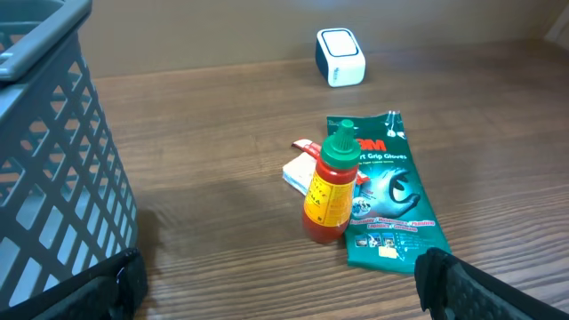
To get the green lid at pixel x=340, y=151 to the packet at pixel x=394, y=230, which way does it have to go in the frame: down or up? down
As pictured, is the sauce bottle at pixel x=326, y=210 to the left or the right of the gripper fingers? right
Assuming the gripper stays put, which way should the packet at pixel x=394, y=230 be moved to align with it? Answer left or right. left
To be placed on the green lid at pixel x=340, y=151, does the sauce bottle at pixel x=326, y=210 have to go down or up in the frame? up
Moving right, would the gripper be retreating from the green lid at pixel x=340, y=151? no
